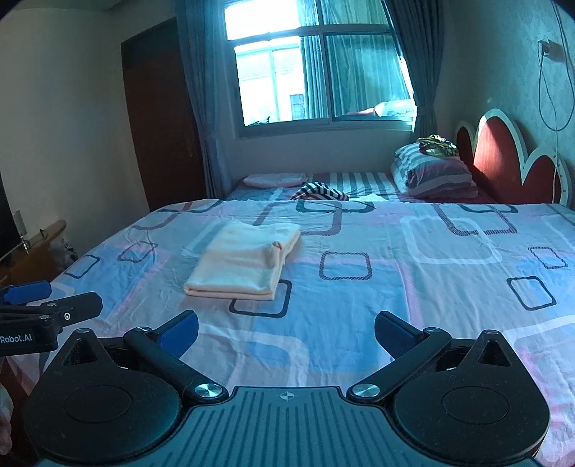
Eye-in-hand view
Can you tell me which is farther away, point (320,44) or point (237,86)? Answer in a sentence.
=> Point (237,86) is the more distant one.
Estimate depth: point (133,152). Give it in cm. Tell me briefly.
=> 251 cm.
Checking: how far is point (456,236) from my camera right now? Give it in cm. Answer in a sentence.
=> I'd estimate 60 cm.
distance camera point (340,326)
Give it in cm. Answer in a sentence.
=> I'd estimate 40 cm.
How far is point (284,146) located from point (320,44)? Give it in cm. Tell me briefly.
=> Best guess: 102 cm.
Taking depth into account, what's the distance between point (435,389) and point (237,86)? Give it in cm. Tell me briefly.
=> Roughly 265 cm in a straight line.
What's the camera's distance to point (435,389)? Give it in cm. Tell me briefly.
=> 5 cm, roughly.
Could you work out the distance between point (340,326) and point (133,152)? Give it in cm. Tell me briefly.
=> Around 303 cm.
